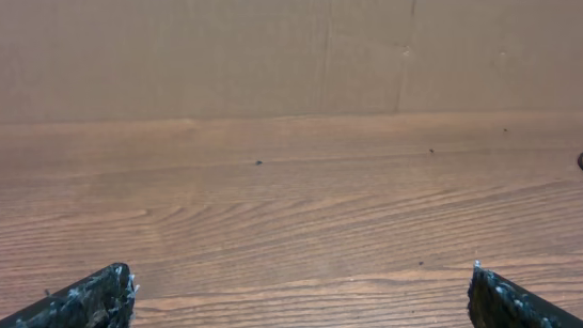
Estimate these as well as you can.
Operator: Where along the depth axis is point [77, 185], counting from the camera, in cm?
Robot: 43.1 cm
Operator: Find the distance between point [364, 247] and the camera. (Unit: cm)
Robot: 34.6 cm
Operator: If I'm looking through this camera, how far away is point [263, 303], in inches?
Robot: 11.4 in
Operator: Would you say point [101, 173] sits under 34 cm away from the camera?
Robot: no
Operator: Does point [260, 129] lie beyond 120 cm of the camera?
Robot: no
